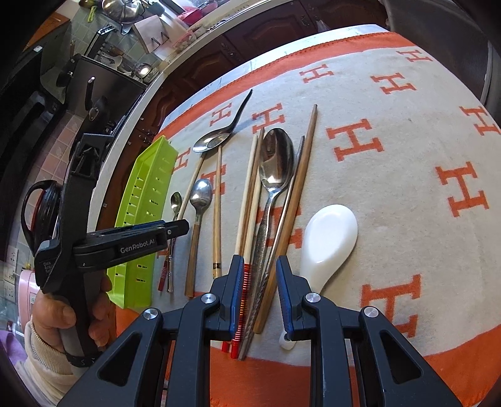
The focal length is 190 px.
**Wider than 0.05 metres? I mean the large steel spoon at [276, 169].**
no

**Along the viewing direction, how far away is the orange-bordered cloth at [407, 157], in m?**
around 0.123 metres

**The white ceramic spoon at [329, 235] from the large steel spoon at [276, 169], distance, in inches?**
around 3.1 inches

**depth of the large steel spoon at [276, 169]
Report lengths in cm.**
around 17.4 centimetres

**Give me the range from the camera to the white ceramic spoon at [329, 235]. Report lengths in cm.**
around 12.9 centimetres

